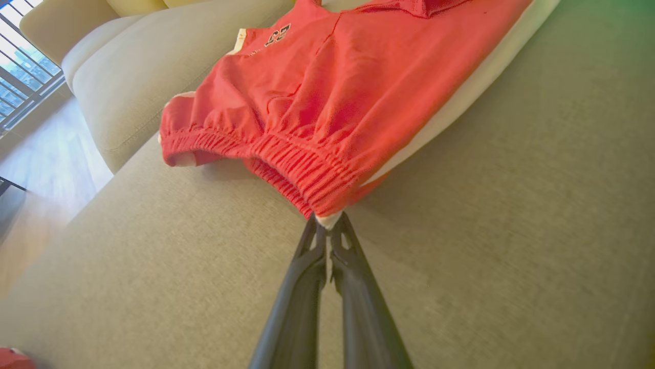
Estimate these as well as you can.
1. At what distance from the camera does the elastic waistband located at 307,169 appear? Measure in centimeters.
11.9 cm
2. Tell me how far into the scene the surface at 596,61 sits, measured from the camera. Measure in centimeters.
16.8 cm
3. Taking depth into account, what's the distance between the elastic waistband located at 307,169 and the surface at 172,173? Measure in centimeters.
19.2 cm
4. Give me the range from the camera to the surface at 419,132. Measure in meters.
0.140 m
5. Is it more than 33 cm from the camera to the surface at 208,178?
no
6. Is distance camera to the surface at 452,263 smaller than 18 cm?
yes
